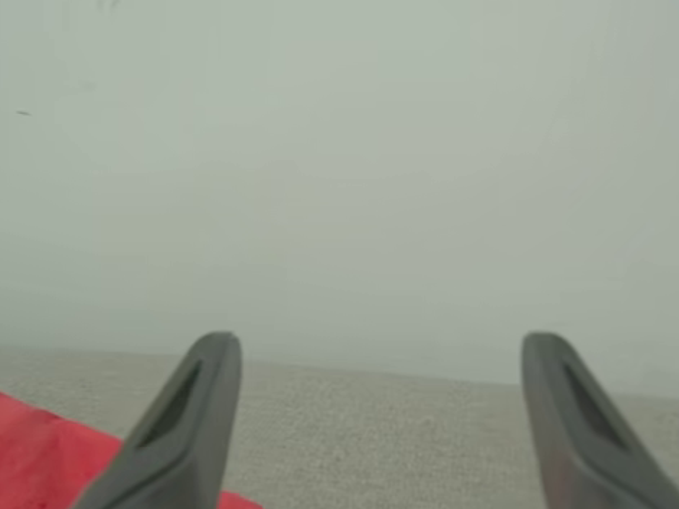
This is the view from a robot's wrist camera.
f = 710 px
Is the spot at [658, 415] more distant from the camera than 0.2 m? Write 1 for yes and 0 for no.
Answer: 1
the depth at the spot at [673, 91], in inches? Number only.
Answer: 20.4
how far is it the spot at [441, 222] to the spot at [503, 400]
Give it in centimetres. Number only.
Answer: 19.6
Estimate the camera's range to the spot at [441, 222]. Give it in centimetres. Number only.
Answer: 59.3
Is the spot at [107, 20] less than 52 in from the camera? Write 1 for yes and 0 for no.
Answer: 1
